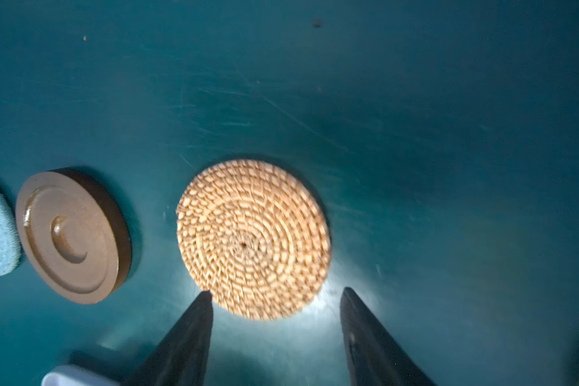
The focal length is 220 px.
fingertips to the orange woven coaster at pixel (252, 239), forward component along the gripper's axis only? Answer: approx. 0.052 meters
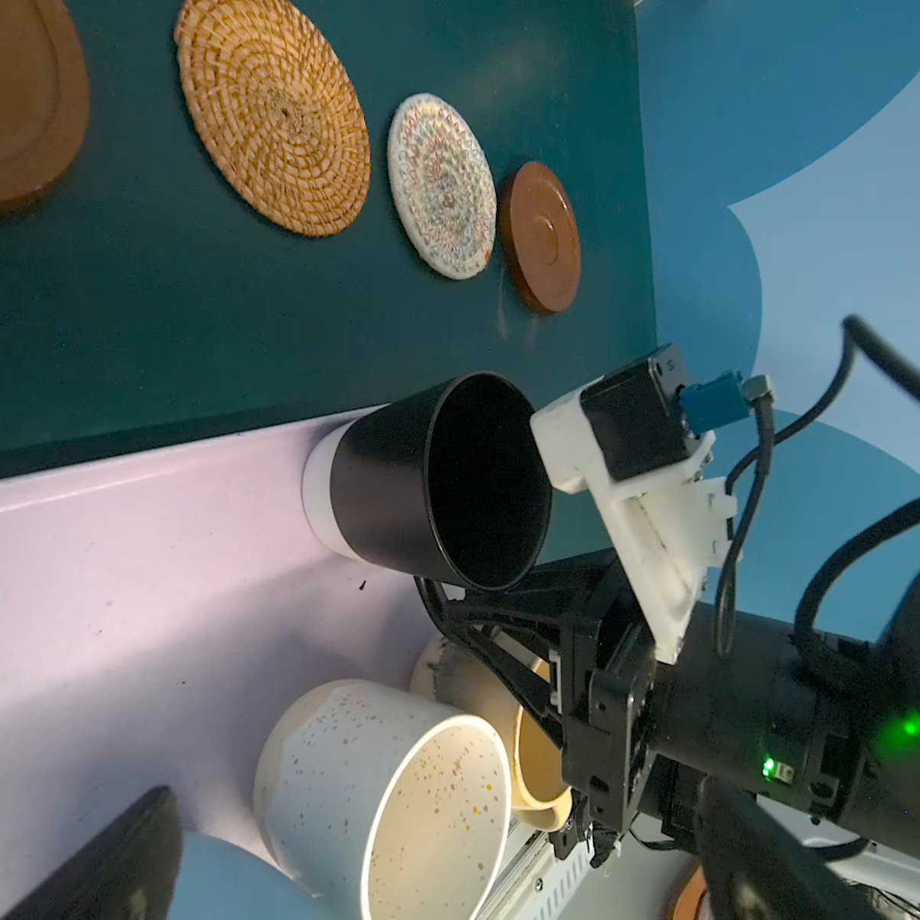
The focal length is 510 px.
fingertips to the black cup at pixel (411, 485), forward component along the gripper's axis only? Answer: approx. 0.126 meters
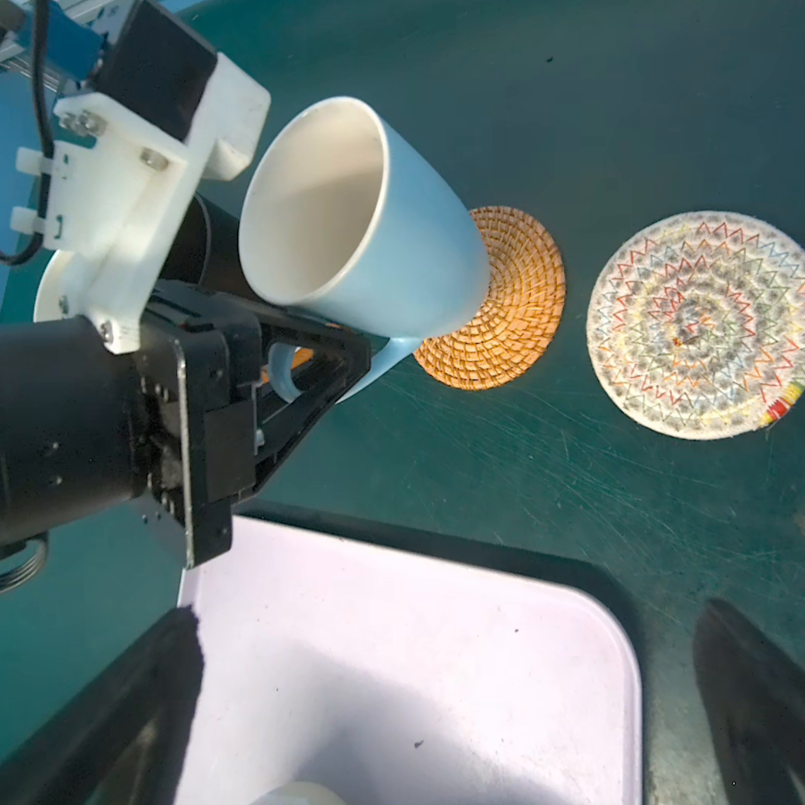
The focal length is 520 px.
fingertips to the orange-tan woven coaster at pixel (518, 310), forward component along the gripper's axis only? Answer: approx. 0.216 meters
